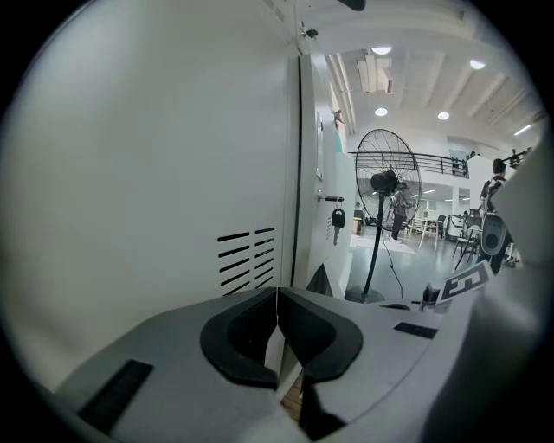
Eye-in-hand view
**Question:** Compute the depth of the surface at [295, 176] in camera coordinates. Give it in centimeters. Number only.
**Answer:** 16.1

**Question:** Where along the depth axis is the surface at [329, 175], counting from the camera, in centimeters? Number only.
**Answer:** 29.8

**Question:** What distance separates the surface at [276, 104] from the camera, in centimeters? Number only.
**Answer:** 11.2

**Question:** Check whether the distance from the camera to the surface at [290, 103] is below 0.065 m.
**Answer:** Nope

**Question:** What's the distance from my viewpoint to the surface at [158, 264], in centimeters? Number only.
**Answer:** 4.9

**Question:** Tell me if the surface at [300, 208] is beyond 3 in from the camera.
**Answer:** Yep

